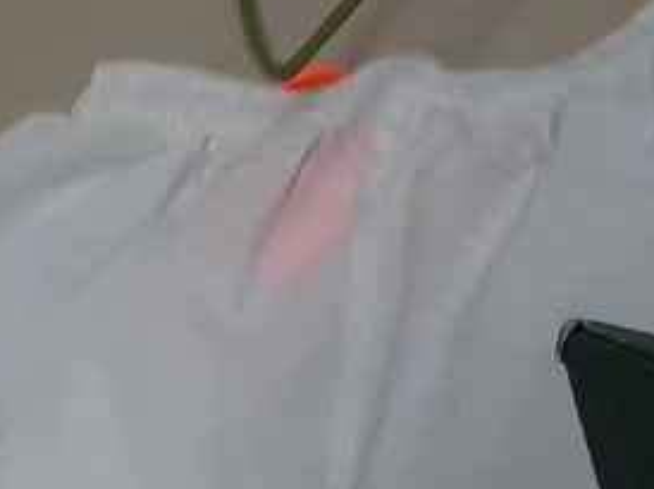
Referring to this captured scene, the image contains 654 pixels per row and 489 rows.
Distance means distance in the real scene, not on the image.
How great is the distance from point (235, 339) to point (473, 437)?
7.0 cm

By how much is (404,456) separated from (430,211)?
77 millimetres

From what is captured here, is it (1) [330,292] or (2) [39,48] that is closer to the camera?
(1) [330,292]

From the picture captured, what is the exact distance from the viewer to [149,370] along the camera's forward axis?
10.41 inches

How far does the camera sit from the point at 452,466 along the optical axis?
24.5cm

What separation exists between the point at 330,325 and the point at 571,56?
144mm

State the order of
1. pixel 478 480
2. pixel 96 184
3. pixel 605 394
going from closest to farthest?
pixel 605 394 → pixel 478 480 → pixel 96 184

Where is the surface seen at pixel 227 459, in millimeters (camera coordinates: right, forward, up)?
(-26, 249, -57)

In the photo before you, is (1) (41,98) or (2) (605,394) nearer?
(2) (605,394)

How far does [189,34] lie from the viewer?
388 millimetres

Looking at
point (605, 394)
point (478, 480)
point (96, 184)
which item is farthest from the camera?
point (96, 184)

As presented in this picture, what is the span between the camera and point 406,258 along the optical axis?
0.28 metres

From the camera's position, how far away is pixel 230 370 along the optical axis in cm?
26.4

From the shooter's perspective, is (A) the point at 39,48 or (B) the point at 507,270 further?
(A) the point at 39,48

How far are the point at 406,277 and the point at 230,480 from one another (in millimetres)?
76

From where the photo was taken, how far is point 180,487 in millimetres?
246

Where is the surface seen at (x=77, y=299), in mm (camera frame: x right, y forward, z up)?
(-76, 283, -17)

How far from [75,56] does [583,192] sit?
0.714 feet

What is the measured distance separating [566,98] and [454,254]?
6.7 cm

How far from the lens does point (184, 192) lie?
0.31 m

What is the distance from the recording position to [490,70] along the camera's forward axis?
35.1cm

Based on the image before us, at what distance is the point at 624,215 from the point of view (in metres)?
0.28

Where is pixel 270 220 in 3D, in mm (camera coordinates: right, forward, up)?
(-18, 295, 7)
